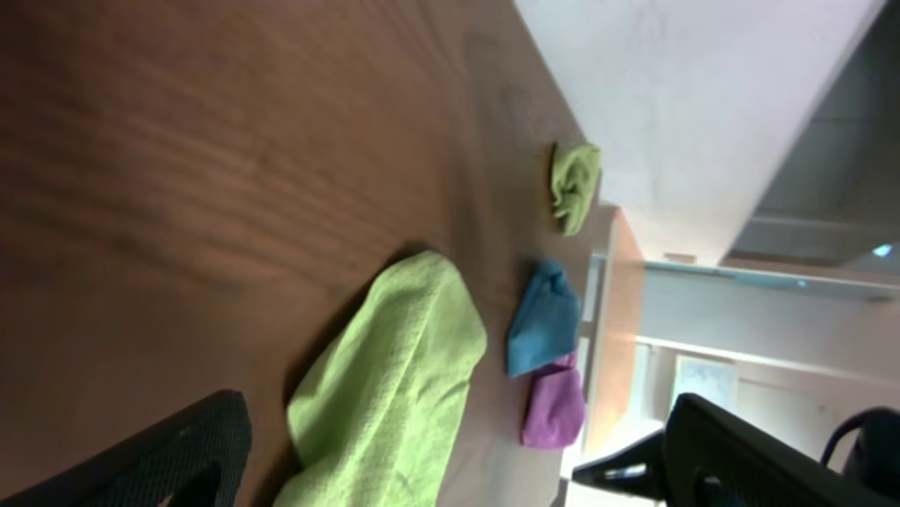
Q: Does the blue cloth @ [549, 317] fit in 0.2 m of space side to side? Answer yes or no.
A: yes
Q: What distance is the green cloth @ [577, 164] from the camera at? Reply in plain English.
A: The distance from the camera to the green cloth @ [577, 164] is 73.8 cm.
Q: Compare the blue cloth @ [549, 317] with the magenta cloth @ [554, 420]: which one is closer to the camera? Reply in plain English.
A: The nearer to the camera, of the blue cloth @ [549, 317] and the magenta cloth @ [554, 420], is the blue cloth.
